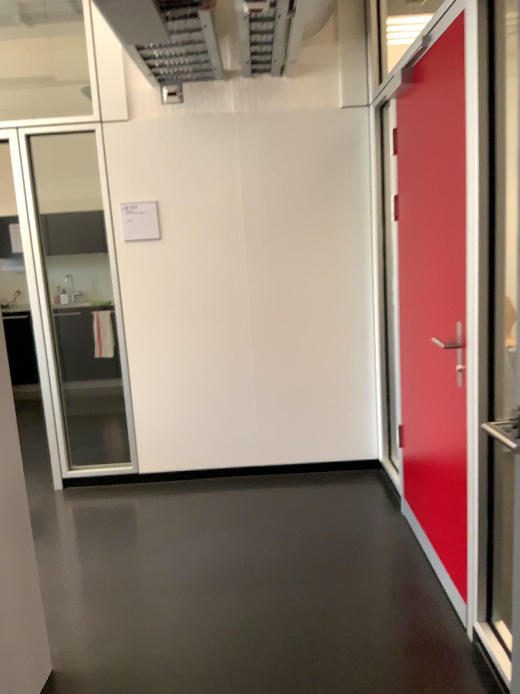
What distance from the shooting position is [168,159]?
3291 millimetres

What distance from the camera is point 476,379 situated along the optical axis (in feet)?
6.15

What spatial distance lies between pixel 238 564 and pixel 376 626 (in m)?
0.71

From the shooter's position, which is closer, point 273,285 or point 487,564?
point 487,564

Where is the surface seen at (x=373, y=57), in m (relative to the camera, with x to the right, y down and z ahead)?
(0.61, -1.56, 3.15)

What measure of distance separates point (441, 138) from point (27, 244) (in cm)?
239

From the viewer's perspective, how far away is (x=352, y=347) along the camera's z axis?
3506mm

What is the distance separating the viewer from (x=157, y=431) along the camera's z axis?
3.58 meters

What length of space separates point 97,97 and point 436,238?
6.96ft

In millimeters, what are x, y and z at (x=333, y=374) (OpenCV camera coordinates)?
(437, 177, 3525)

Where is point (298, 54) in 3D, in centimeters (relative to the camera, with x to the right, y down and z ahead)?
(20, -160, 320)

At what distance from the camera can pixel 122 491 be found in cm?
353

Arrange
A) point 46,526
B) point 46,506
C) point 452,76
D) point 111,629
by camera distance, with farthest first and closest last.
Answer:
point 46,506, point 46,526, point 111,629, point 452,76

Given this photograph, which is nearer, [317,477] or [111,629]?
[111,629]

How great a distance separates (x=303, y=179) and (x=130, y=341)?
4.55ft

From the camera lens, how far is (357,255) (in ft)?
11.2

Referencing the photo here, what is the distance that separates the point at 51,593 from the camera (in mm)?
2504

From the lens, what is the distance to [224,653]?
2059 millimetres

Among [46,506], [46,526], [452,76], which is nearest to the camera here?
[452,76]

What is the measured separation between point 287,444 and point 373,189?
5.25ft

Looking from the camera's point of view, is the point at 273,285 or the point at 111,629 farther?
the point at 273,285

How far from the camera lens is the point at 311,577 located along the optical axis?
248 centimetres

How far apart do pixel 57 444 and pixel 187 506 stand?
0.95 metres
